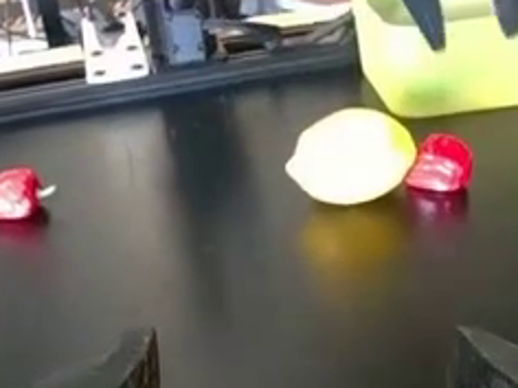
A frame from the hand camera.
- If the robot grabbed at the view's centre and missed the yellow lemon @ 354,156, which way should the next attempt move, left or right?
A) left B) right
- B
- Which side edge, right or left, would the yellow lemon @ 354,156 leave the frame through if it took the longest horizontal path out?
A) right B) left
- B
